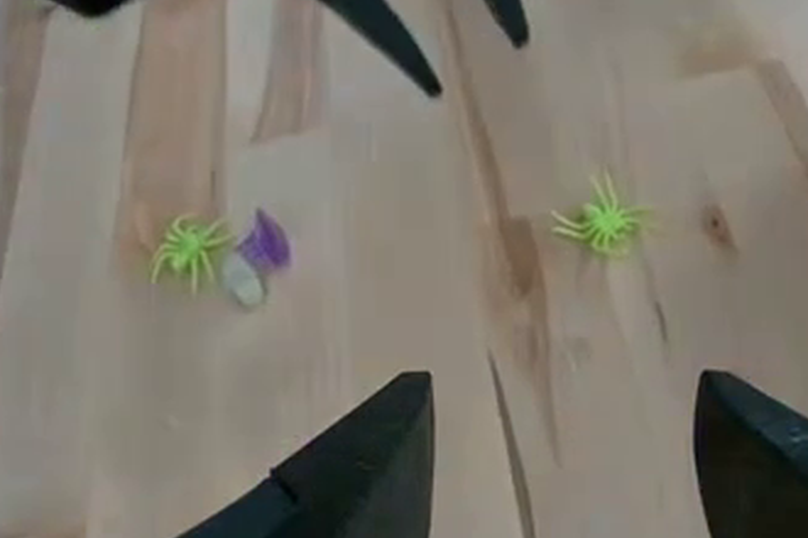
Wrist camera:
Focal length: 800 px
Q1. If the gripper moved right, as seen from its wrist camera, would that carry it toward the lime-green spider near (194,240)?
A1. no

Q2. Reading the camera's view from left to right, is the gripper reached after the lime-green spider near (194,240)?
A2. yes

